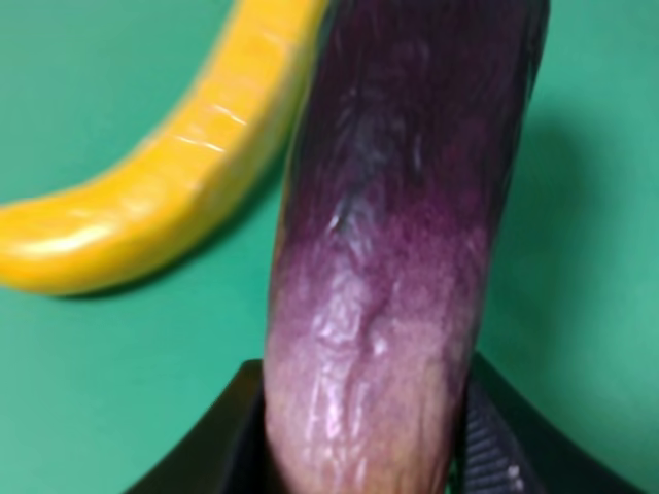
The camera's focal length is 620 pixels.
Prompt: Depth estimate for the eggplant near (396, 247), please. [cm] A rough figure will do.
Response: It's 9 cm away.

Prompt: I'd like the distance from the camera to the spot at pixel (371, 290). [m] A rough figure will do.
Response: Looks like 0.09 m.

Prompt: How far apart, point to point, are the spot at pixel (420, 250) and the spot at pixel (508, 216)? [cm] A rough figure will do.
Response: The distance is about 15 cm.

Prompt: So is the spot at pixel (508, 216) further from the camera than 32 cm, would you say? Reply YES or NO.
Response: NO

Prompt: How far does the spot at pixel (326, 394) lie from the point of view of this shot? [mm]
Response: 90 mm, roughly.

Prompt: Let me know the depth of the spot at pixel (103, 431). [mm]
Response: Approximately 215 mm.

